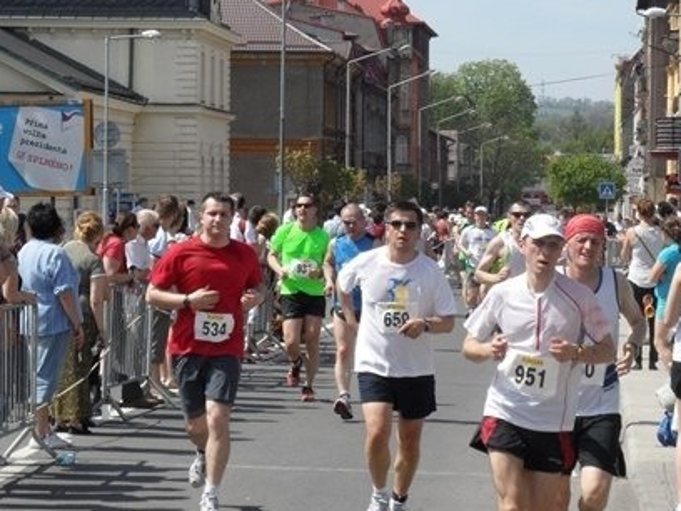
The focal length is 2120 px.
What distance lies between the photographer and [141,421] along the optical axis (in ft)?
58.8

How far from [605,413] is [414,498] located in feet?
11.8

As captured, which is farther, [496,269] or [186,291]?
[496,269]

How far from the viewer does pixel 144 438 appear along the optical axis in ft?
54.3

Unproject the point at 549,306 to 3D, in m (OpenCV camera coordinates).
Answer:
(0.87, 0.21, 8.79)

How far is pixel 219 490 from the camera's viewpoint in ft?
42.8

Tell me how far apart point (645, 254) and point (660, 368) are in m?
1.39

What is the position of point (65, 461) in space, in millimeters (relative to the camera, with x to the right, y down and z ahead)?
(-1880, 1411, 14479)

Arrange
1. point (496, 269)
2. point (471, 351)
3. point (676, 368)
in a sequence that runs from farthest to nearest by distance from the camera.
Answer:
point (496, 269), point (676, 368), point (471, 351)

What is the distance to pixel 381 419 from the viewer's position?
11.4 meters

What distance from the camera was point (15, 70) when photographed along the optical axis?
6870cm

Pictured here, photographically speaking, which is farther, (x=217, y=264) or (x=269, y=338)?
(x=269, y=338)

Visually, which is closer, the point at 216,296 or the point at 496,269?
the point at 216,296

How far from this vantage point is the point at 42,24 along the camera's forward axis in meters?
79.5

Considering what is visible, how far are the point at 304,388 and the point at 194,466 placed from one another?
25.7 ft

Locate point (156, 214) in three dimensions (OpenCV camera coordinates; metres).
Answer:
(-1.79, -0.40, 20.53)

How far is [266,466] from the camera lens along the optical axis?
48.2ft

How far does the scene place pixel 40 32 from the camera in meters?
79.8

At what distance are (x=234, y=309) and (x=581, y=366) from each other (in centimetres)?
357

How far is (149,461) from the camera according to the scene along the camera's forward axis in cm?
1489

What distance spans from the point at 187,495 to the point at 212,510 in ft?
4.19

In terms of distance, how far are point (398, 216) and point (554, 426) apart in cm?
309

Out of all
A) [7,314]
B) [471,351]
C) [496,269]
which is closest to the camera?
[471,351]
